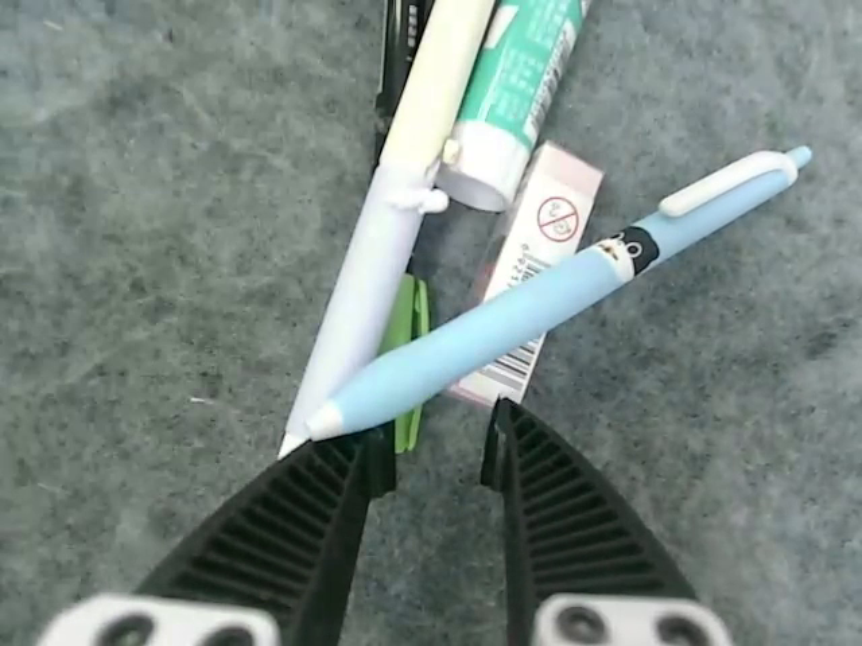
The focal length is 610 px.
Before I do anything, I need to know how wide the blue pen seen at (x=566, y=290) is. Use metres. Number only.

0.011

